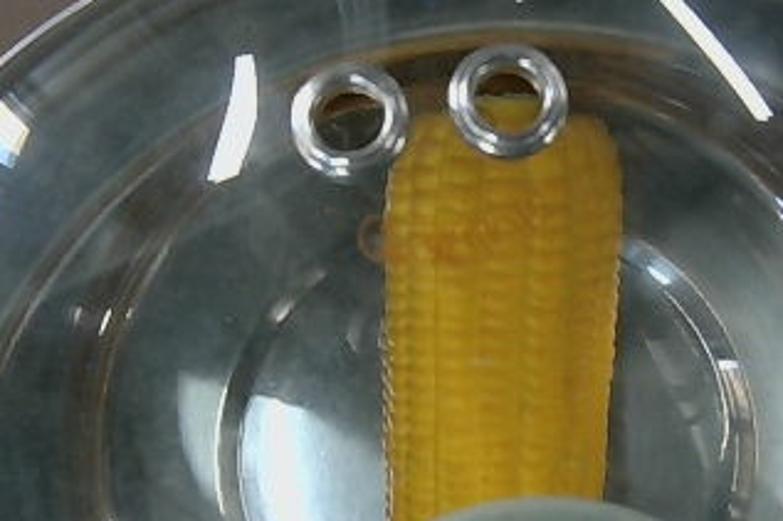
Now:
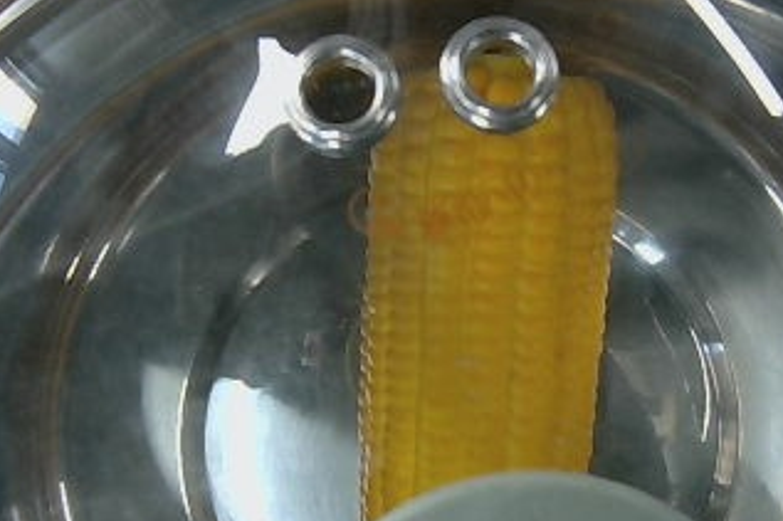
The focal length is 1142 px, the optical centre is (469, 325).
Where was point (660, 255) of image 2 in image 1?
[673, 276]
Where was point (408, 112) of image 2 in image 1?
[416, 150]
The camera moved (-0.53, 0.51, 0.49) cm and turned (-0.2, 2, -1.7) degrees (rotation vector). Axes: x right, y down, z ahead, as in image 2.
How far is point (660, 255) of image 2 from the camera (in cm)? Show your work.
Same point in image 1: (673, 276)
Lens distortion: small
Corrected for the turn = (673, 276) rotated by (0.2, -2, 1.7) degrees = (634, 278)
Disparity in x = 634 - 660 = -26 px
Pixels from centre = 634 - 469 = 165 px
Depth = (focal length * move right - pixels from centre * move ahead) / disparity = (1142 * (-0.53) - 165 * 0.49) / (-26) = (-605.26 - 80.85) / (-26) = -686.11 / (-26) = 26.4 cm
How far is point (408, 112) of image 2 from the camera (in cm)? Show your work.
Same point in image 1: (416, 150)
Lens distortion: small
Corrected for the turn = (416, 150) rotated by (0.2, -2, 1.7) degrees = (381, 143)
Disparity in y = 143 - 112 = 31 px
Pixels from centre = 143 - 325 = -182 px
Depth = (focal length * move down - pixels from centre * move ahead) / disparity = (1142 * 0.51 - (-182) * 0.49) / 31 = (582.42 - (-89.18)) / 31 = 671.6 / 31 = 21.7 cm
